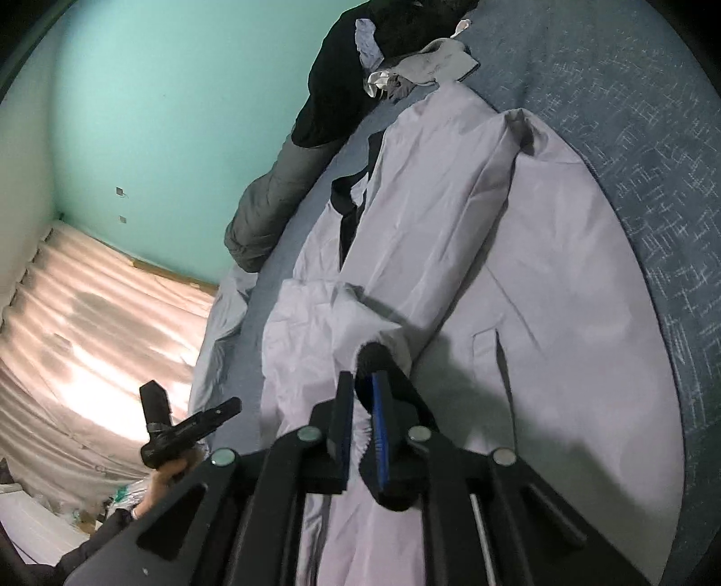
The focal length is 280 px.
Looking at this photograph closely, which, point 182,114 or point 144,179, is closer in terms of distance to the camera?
point 182,114

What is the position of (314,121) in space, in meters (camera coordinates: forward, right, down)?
(0.689, -0.138, -0.567)

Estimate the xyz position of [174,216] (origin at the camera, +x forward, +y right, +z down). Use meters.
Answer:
(1.396, -1.175, -0.585)

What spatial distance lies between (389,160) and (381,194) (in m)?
0.109

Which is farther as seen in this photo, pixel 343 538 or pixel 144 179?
pixel 144 179

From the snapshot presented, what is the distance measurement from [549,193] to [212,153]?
1460 millimetres

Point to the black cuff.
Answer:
(372, 359)

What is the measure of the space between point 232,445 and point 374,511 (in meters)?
0.664

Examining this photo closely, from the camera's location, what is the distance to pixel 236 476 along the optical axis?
0.200 feet

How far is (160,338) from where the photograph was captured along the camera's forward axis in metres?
1.560

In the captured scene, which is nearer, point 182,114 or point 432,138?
point 432,138

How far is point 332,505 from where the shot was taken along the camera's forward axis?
0.636 ft

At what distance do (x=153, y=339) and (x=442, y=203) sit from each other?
202.2cm

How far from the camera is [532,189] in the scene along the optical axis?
0.138 metres

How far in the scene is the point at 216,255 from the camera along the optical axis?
169.3 centimetres

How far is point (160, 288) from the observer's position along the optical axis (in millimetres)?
1693

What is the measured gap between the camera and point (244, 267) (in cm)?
125.8

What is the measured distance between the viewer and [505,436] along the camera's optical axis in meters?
0.111
